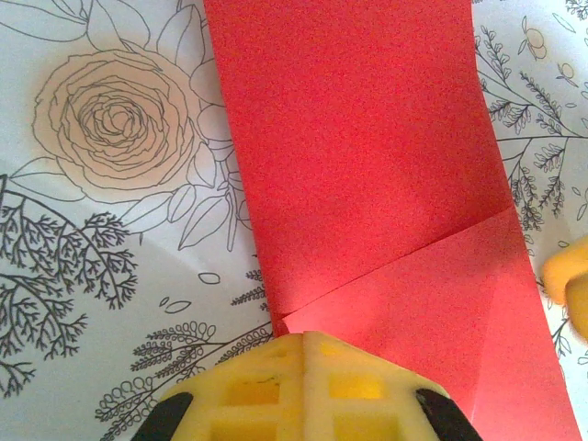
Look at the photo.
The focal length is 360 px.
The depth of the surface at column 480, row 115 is 12.8 cm.
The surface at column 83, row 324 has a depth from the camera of 8.2 cm.
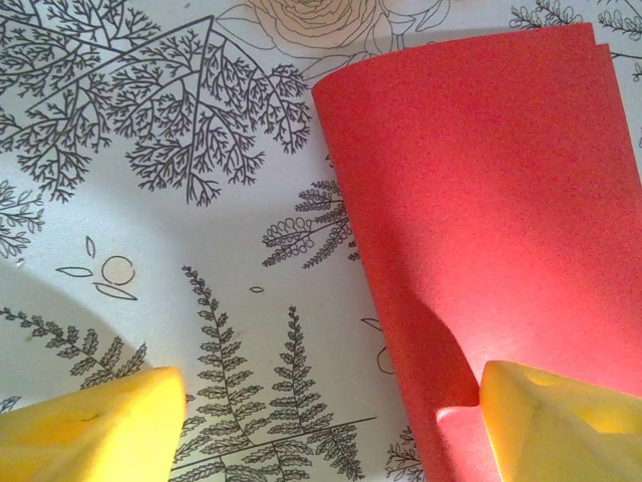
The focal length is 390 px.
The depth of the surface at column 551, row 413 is 6.6 cm.
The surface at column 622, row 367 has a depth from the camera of 11.0 cm.
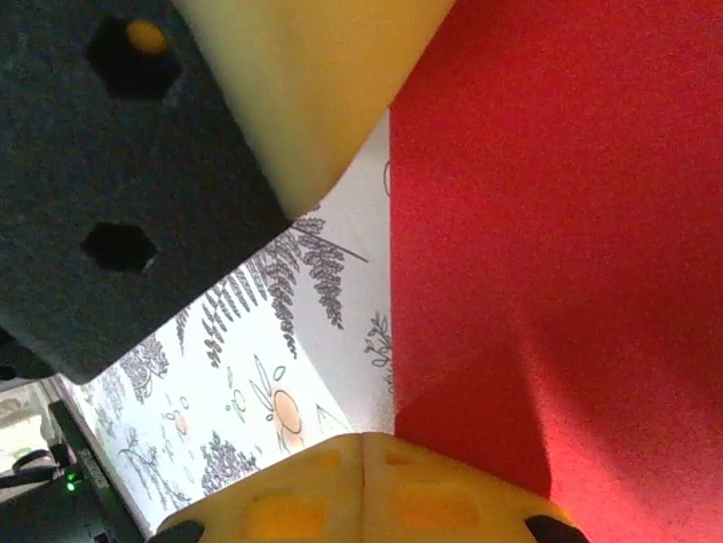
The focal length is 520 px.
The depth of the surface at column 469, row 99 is 6.3 cm.
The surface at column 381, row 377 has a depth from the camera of 9.0 cm.
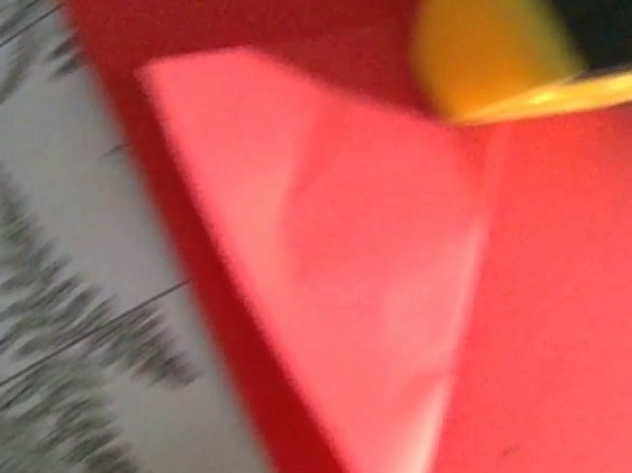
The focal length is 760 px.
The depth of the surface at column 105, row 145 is 13.8 cm.
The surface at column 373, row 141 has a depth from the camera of 14.0 cm.
